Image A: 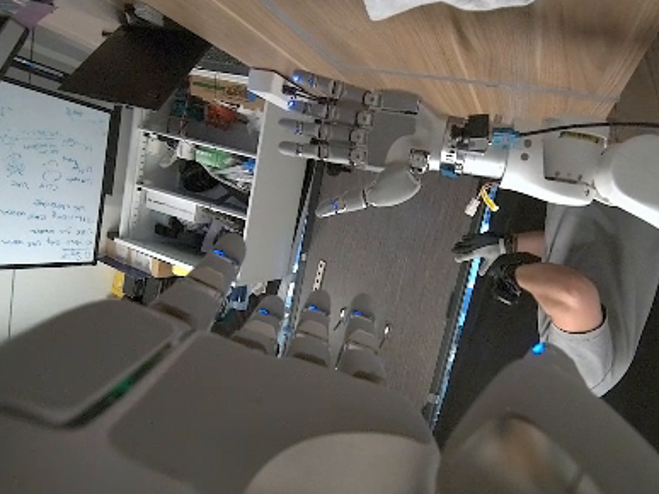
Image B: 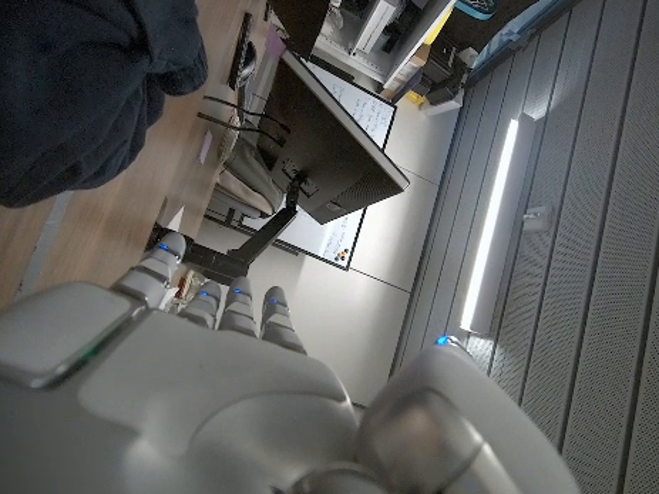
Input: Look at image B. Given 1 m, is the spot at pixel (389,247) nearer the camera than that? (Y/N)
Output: N.
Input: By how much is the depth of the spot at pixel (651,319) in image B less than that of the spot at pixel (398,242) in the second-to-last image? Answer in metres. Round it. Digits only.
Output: 0.9
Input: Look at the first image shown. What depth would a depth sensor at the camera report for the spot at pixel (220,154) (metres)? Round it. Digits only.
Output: 2.1
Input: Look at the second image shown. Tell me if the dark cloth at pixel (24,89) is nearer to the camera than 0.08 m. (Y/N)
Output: N.
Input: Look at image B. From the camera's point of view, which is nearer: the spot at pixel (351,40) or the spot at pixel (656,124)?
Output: spot at pixel (656,124)
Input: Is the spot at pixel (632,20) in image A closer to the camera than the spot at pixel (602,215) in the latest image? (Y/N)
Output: Y.
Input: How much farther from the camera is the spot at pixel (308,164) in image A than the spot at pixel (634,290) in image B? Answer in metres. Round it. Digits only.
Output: 1.1
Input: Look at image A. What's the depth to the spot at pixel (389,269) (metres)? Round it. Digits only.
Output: 2.1
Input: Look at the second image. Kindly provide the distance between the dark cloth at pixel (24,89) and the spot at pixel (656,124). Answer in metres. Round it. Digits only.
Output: 2.0
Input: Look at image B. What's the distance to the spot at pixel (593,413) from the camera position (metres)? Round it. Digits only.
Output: 1.2
